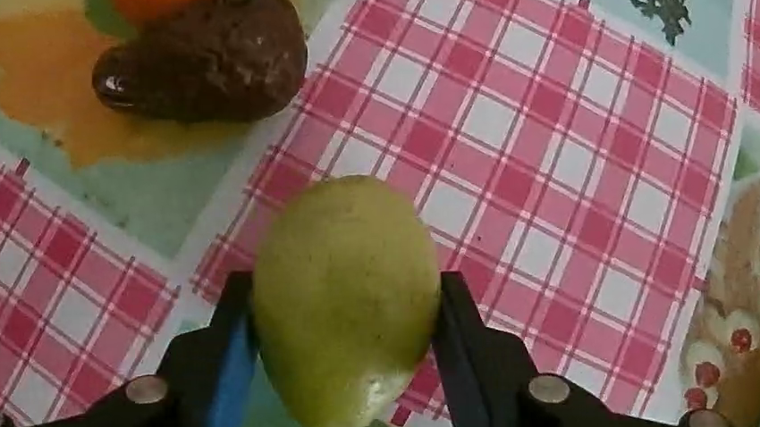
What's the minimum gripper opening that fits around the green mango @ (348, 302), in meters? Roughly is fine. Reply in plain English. The green mango @ (348, 302) has a width of 0.04 m.
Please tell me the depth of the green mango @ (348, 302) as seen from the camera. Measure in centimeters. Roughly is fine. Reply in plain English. The estimated depth of the green mango @ (348, 302) from the camera is 9 cm.
